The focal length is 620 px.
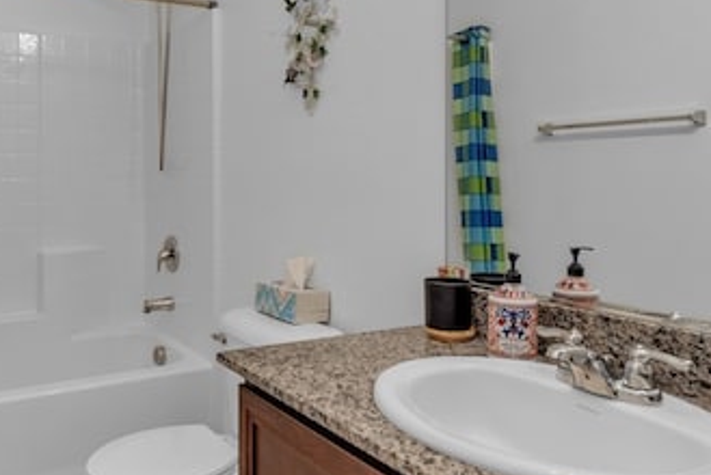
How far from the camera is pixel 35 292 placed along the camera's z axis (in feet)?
8.53

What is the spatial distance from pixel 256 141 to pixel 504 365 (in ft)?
4.02

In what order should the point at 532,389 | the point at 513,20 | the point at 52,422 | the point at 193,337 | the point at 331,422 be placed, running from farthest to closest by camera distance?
the point at 193,337
the point at 52,422
the point at 513,20
the point at 532,389
the point at 331,422

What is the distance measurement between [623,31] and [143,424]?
76.1 inches

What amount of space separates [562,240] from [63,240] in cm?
220

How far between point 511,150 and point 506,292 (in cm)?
29

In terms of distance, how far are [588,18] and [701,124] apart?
0.27 m

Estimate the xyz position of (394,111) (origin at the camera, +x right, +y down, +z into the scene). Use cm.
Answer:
(8, -31, 153)

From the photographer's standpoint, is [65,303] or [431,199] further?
[65,303]

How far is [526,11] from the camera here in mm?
1265

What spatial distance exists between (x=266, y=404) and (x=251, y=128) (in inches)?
48.2

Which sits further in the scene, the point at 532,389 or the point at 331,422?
the point at 532,389

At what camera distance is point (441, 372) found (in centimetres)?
109

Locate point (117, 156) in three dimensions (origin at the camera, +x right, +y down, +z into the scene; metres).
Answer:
(-1.14, -0.38, 2.79)

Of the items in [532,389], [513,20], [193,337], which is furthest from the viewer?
[193,337]

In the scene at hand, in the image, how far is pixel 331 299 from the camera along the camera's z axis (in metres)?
1.78

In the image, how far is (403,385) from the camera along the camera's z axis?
1.00 metres

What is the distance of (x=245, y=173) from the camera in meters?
2.14

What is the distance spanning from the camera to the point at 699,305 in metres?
1.08

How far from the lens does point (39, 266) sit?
8.48ft

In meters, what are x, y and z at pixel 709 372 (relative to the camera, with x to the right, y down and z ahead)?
(0.48, 0.18, 1.04)

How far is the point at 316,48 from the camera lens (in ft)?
5.69
